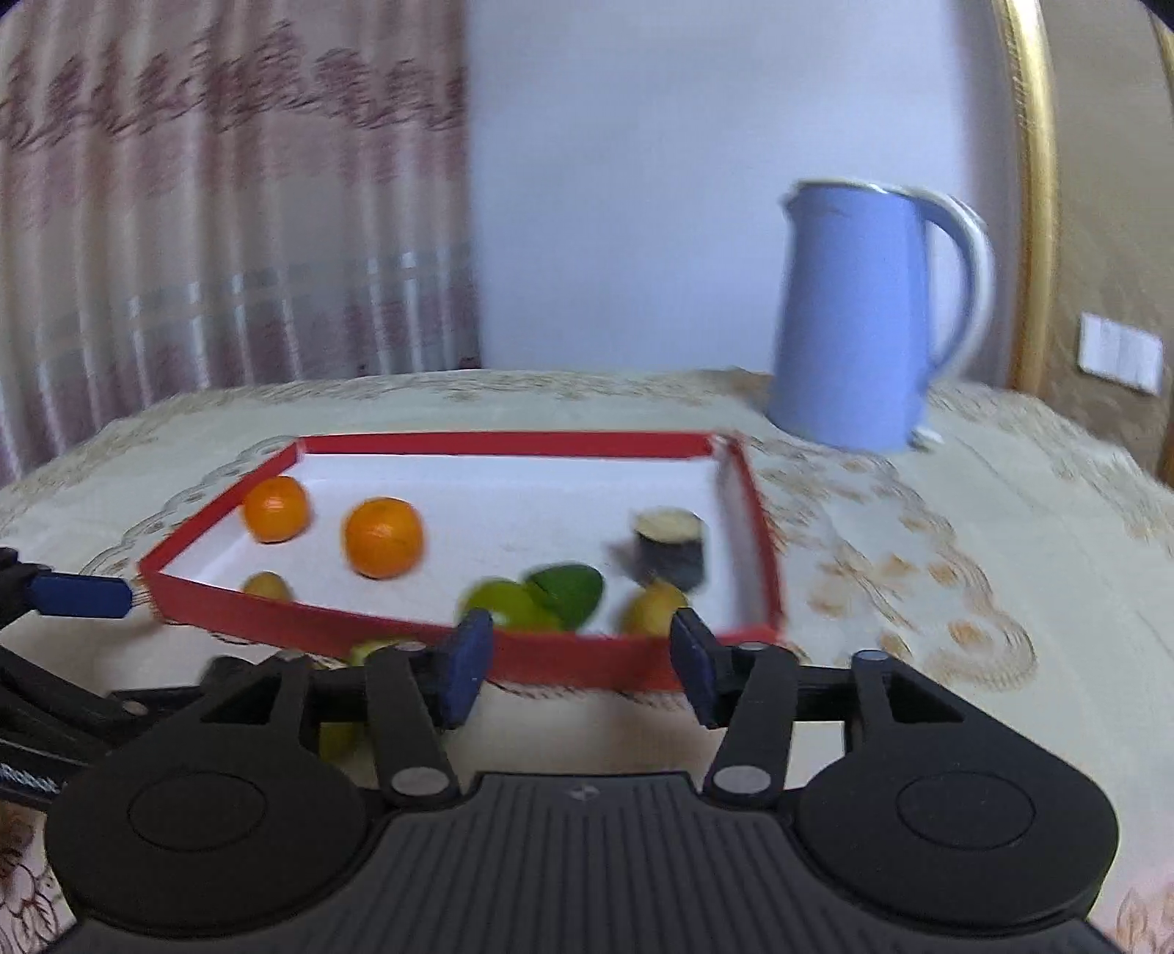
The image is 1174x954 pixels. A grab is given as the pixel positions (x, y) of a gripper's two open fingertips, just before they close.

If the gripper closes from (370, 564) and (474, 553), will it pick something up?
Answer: No

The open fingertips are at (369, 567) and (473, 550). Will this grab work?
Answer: No

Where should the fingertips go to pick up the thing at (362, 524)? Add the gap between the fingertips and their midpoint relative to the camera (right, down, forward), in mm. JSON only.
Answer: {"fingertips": [[319, 587], [449, 529]], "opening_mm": 81, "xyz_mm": [-102, 36, 273]}

